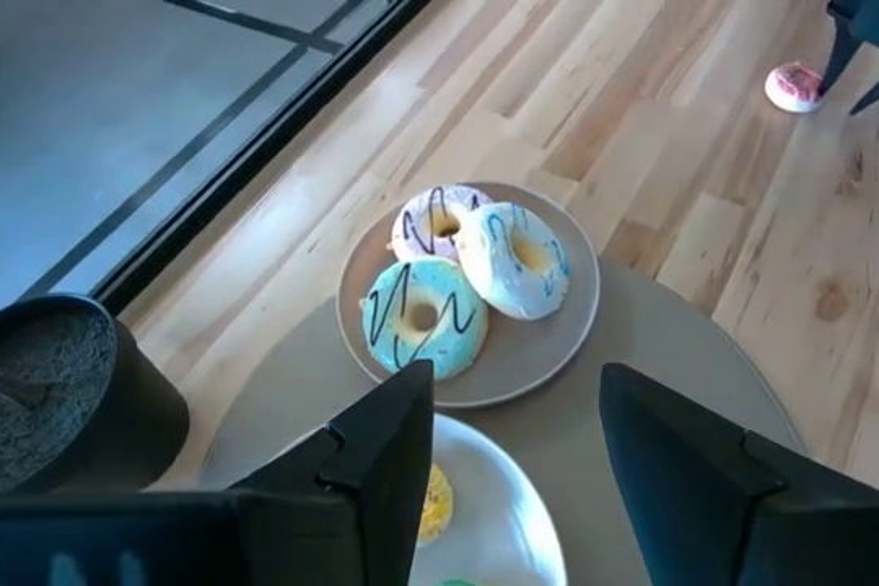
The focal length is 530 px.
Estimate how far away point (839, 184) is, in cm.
40.5
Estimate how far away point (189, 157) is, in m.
2.057
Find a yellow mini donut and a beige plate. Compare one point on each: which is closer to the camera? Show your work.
Yellow mini donut: pixel (437, 511), depth ≈ 29.4 cm
Beige plate: pixel (528, 347), depth ≈ 35.9 cm
Compare the depths: 29.4 < 35.9
Answer: yellow mini donut
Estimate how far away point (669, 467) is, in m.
0.078
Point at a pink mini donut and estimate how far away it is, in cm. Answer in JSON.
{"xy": [430, 218], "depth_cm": 39.7}
